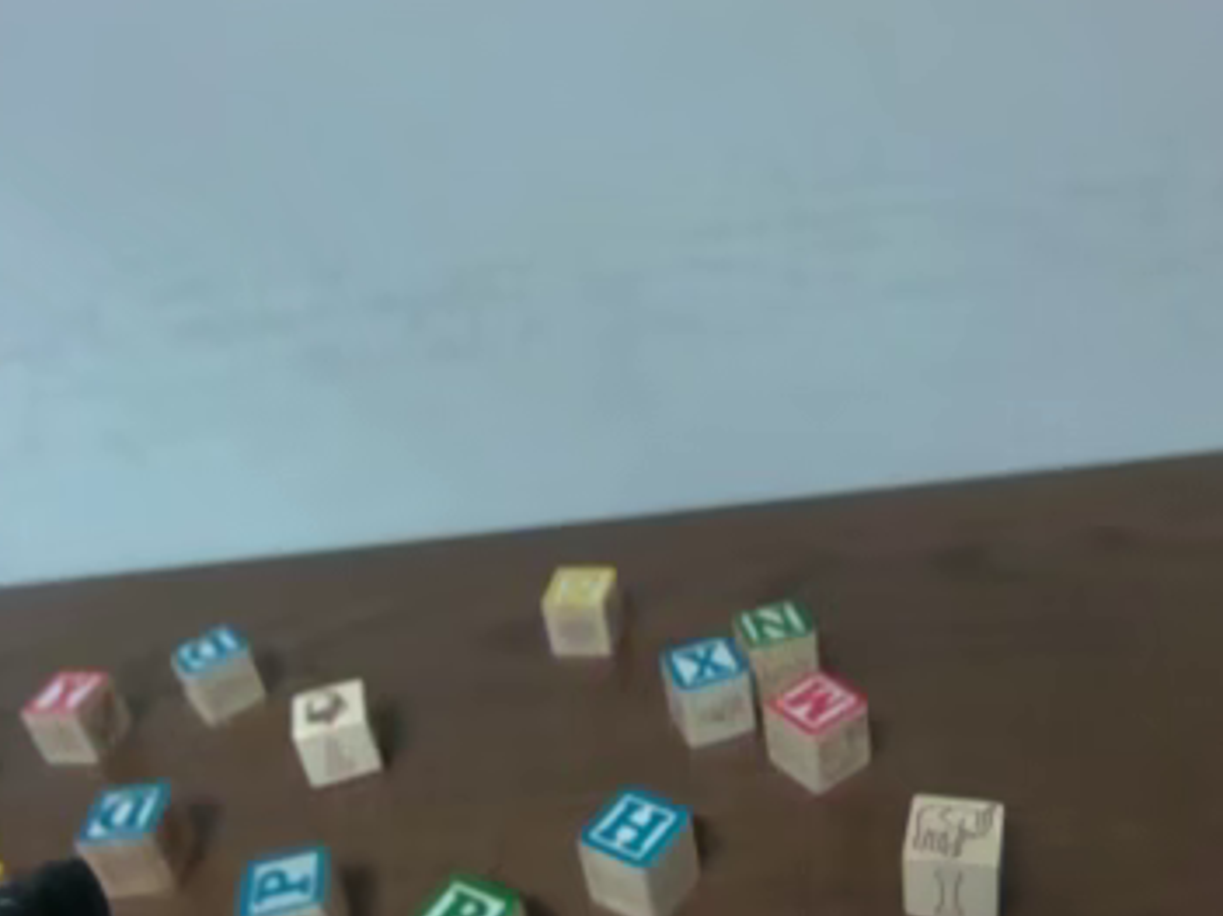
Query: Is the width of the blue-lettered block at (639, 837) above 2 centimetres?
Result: Yes.
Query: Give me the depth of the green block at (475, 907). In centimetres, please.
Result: About 37.3 centimetres.
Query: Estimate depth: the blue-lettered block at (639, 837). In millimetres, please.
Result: About 389 millimetres.
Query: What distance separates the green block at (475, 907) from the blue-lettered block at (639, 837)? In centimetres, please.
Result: About 5.9 centimetres.
